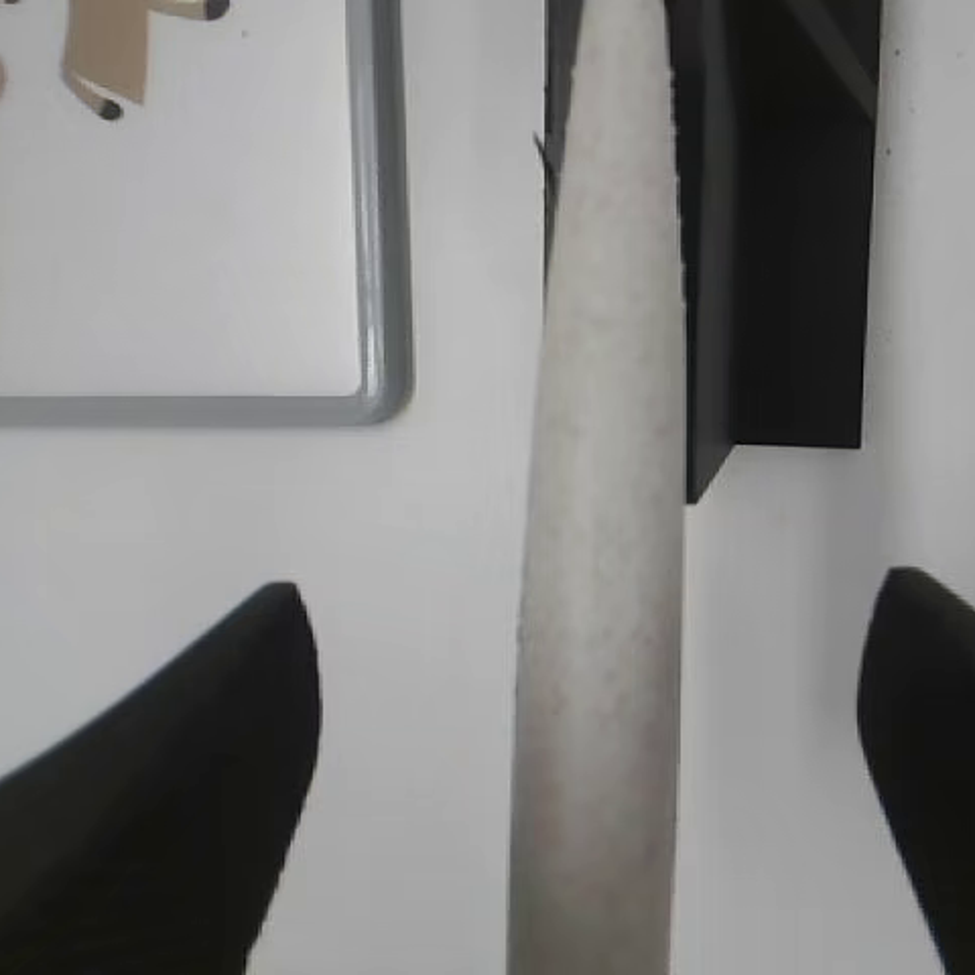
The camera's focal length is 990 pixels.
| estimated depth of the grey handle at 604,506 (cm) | 10.9 |
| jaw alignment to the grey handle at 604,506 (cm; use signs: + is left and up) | (-0.1, 2.2) |
